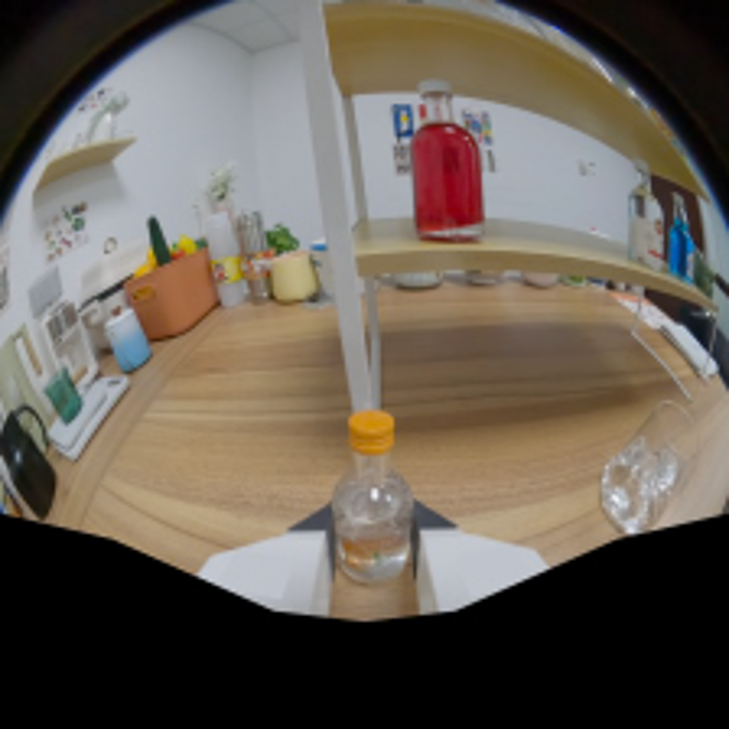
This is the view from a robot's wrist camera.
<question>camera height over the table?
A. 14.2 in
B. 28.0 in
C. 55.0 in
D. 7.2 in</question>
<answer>D</answer>
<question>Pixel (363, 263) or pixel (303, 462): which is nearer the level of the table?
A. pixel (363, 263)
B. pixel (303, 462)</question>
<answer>B</answer>
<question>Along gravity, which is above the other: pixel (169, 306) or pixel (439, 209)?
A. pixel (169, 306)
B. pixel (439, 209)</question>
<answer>B</answer>
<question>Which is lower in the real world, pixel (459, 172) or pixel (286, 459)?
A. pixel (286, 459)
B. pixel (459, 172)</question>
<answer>A</answer>
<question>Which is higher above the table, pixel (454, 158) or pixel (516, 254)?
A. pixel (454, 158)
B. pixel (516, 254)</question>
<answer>A</answer>
